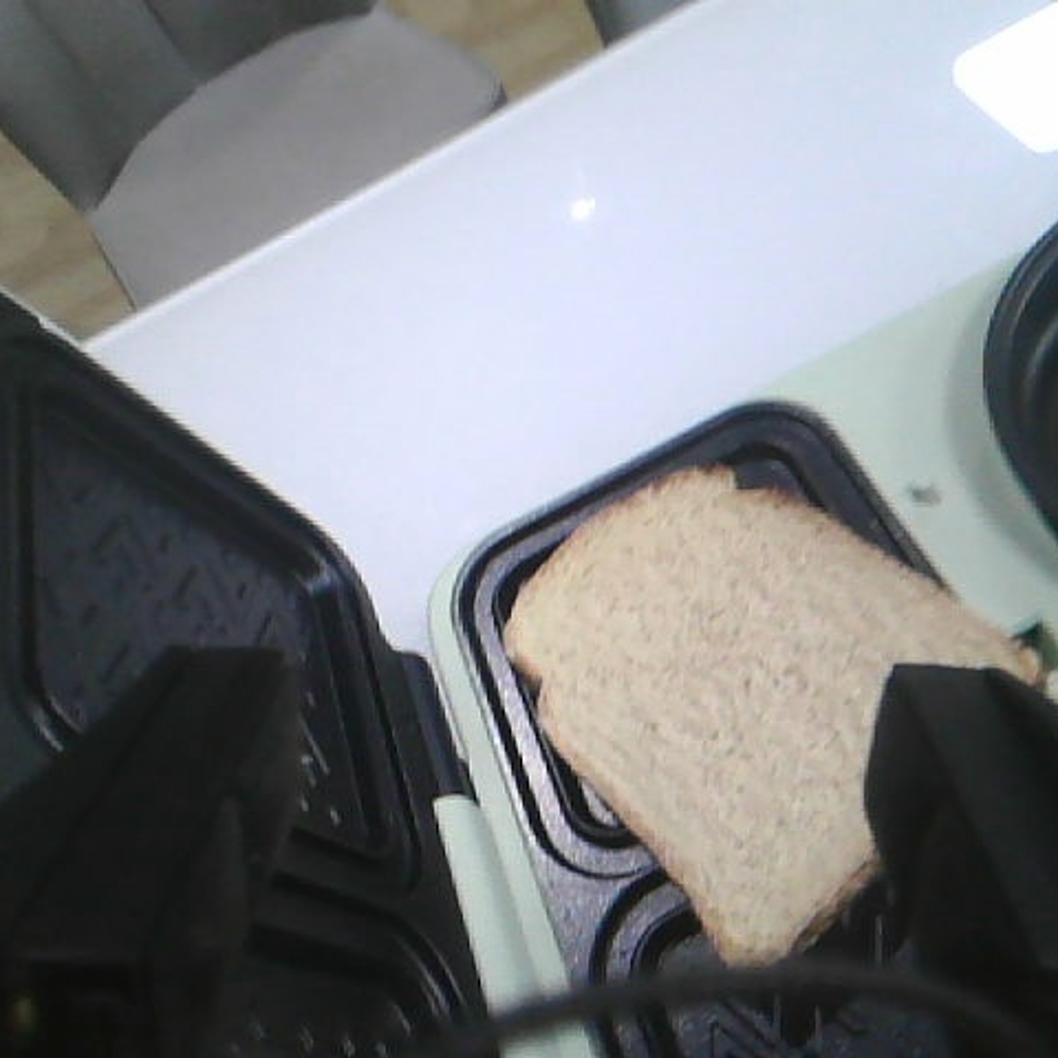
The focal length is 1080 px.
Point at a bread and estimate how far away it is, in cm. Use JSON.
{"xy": [713, 638], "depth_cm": 30.5}
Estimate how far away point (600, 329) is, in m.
0.488
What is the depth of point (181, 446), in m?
0.289
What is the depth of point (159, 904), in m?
0.072
